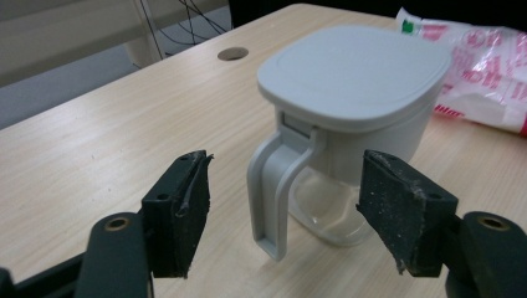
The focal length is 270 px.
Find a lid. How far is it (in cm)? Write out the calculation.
Pixel: (354, 67)
Edges: (259, 78), (441, 78)
Apparent size = 441 - 259 = 182 px
Actual size ≈ 8.0 cm
Depth = focal length · actual size / apparent size = 270 · 8.0 / 182 = 11.9 cm
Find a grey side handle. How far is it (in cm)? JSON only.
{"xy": [276, 185], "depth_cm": 12.2}
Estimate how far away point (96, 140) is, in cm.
28.9
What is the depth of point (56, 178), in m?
0.253
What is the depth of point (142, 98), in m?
0.345
